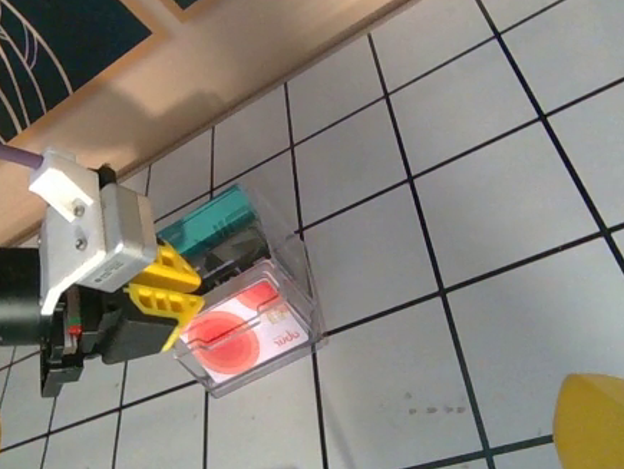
camera to the spot at pixel [151, 373] longer than camera to the spot at pixel [99, 245]?
A) No
B) Yes
Answer: B
Checking: how far is the spot at pixel [234, 9] from my camera right now?
A) 84cm
B) 57cm
Answer: B
Measure the straight-line distance from the spot at pixel [99, 245] to the spot at pixel [211, 228].
A) 11cm
B) 18cm
C) 53cm
D) 31cm
Answer: B
The spot at pixel [162, 419] is how far from the camera?
A) 149cm
B) 68cm
C) 46cm
D) 100cm
Answer: C
Who's farther from the camera here, the spot at pixel [159, 366] or the spot at pixel [46, 95]?
A) the spot at pixel [159, 366]
B) the spot at pixel [46, 95]
Answer: B
